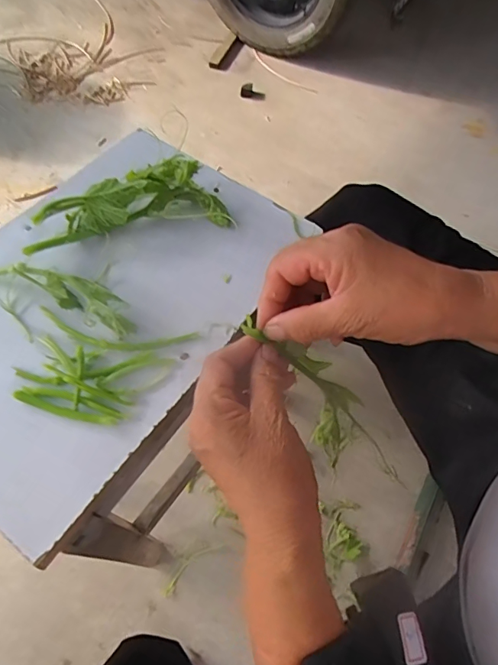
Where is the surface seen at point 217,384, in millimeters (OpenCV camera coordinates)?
(-19, 31, 274)

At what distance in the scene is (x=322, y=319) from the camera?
277mm

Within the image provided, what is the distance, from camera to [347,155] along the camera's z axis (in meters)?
1.17

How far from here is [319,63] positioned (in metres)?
1.31

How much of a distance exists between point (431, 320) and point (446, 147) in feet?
3.45

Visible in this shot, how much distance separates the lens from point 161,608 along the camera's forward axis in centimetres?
66.4

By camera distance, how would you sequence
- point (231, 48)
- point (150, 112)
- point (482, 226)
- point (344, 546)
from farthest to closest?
point (231, 48), point (150, 112), point (482, 226), point (344, 546)

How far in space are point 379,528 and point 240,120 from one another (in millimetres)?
984

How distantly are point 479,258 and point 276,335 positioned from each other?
0.28 metres

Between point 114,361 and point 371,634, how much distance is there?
25.7 centimetres

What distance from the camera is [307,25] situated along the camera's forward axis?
46.82 inches

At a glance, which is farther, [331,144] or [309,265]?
[331,144]

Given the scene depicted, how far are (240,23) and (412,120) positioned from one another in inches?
21.52

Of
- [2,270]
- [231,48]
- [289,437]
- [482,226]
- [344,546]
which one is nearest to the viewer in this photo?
[289,437]

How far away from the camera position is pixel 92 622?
2.164 ft

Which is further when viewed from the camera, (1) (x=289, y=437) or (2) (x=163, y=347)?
(2) (x=163, y=347)

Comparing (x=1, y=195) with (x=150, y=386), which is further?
(x=1, y=195)

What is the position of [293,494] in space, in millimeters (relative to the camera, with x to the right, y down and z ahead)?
(24, 88, 252)

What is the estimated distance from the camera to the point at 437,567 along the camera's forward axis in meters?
0.69

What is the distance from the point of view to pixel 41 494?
0.33m

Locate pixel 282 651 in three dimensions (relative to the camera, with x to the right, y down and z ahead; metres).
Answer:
(0.017, 0.157, 0.226)

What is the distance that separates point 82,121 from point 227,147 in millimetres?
382

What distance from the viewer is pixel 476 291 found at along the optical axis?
26.5 cm
